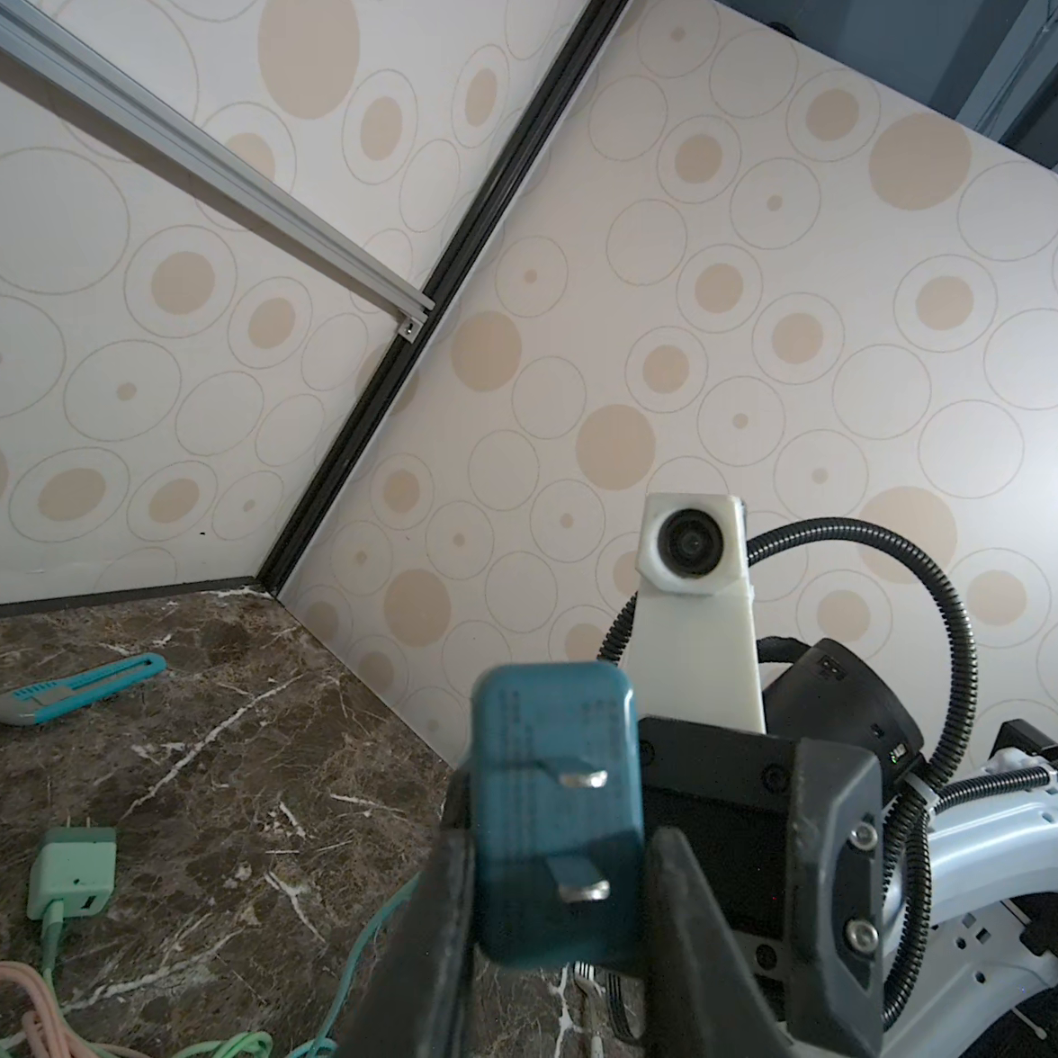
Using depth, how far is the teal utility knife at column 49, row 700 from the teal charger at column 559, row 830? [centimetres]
56.8 cm.
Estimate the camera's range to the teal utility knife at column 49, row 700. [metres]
0.482 m.
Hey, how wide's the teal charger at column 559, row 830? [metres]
0.027 m.
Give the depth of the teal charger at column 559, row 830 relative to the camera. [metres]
0.094 m.
